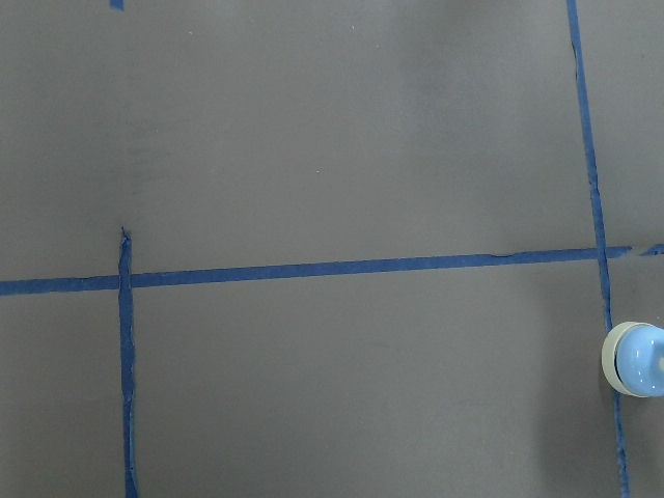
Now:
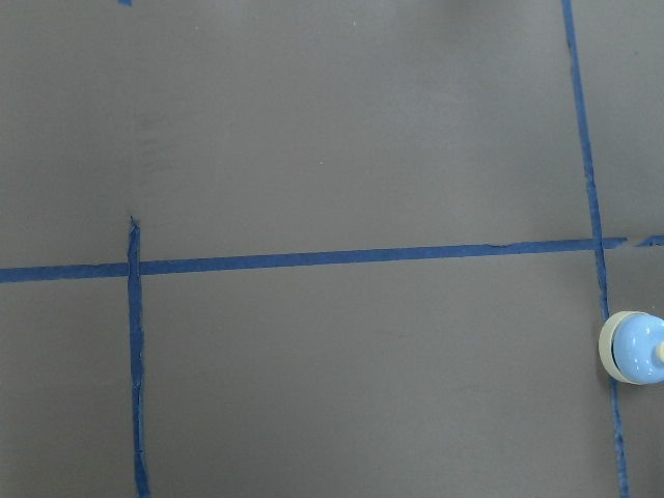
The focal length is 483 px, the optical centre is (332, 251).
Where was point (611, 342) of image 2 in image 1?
[614, 354]
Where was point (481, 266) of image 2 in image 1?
[482, 276]
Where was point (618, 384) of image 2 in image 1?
[621, 397]
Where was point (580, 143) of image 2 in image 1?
[584, 150]
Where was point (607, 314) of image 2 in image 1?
[610, 325]
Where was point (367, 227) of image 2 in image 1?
[365, 237]
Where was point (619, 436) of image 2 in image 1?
[622, 450]
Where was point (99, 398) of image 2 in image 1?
[89, 414]
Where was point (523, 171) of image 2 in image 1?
[525, 179]
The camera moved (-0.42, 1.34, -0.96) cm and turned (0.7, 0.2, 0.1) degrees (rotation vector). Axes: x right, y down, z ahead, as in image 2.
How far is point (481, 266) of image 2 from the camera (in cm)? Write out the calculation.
Match in image 1: (482, 276)
Lens distortion: small
With the camera's turn undone = (482, 276) rotated by (-0.7, -0.2, -0.1) degrees = (480, 282)
Parallax in y = 282 - 266 = 16 px
Pixels from centre = 282 - 251 = 31 px
Depth = (focal length * move down - pixels from centre * move ahead) / parallax = (483 * 1.34 - 31 * (-0.96)) / 16 = (647.22 - (-29.76)) / 16 = 676.98 / 16 = 42.3 cm
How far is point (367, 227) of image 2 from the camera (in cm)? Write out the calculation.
Match in image 1: (365, 237)
Lens distortion: small
With the camera's turn undone = (365, 237) rotated by (-0.7, -0.2, -0.1) degrees = (363, 243)
Parallax in y = 243 - 227 = 16 px
Pixels from centre = 243 - 251 = -8 px
Depth = (focal length * move down - pixels from centre * move ahead) / parallax = (483 * 1.34 - (-8) * (-0.96)) / 16 = (647.22 - 7.68) / 16 = 639.54 / 16 = 40.0 cm
